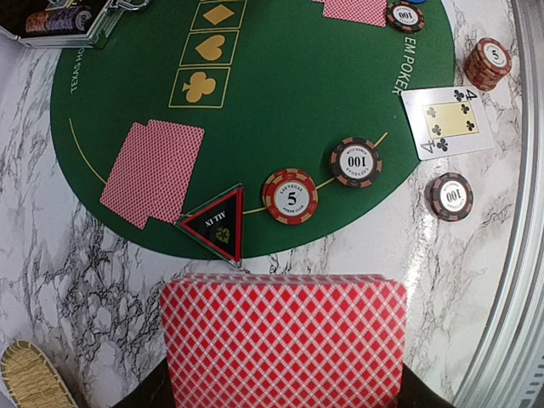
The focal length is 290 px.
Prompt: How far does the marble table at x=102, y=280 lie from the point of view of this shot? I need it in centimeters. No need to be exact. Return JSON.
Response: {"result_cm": 25}

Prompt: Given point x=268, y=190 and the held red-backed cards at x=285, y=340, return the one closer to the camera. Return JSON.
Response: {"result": "held red-backed cards at x=285, y=340"}

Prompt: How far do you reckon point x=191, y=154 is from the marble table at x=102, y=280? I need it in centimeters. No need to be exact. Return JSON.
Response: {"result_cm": 16}

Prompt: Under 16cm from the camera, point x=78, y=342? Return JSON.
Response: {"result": false}

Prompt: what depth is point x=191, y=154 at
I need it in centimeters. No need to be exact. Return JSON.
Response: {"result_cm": 24}

